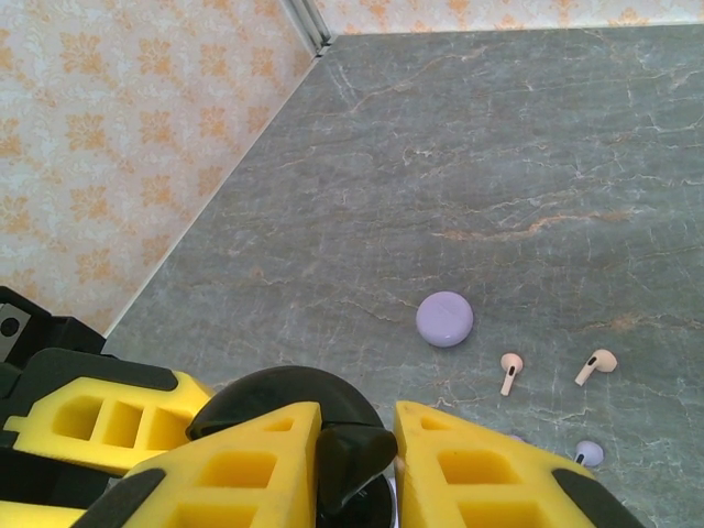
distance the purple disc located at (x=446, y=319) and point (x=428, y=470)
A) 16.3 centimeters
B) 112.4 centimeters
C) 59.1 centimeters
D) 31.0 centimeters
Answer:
D) 31.0 centimeters
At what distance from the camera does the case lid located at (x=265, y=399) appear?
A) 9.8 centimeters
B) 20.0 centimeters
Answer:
A) 9.8 centimeters
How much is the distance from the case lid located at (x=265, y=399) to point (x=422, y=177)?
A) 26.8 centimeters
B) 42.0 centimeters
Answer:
B) 42.0 centimeters
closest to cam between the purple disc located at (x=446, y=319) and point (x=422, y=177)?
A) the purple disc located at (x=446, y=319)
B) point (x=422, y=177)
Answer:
A) the purple disc located at (x=446, y=319)
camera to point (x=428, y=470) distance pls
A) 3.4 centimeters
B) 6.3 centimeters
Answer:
B) 6.3 centimeters
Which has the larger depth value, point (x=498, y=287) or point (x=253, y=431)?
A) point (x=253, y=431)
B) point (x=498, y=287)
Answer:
B) point (x=498, y=287)
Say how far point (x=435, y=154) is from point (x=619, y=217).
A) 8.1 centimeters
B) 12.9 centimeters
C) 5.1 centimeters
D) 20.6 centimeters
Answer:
D) 20.6 centimeters
